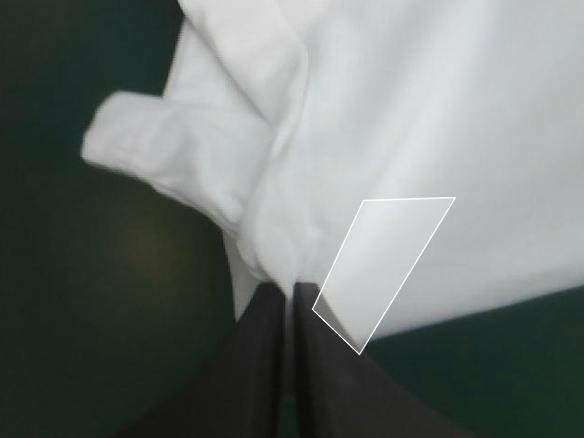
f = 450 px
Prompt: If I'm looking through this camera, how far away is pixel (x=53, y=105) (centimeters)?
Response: 23.1 cm.

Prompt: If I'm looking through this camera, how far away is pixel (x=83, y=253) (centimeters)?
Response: 24.5 cm.

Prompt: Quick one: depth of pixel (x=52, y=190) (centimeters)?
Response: 24.0 cm.

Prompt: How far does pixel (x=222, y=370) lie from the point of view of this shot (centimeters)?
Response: 7.9 cm.

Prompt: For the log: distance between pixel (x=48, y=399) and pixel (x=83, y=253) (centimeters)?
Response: 8.8 cm.

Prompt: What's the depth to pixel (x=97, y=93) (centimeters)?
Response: 22.9 cm.

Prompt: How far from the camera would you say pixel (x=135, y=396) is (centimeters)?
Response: 25.8 cm.

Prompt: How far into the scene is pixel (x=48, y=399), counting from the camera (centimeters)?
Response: 26.1 cm.

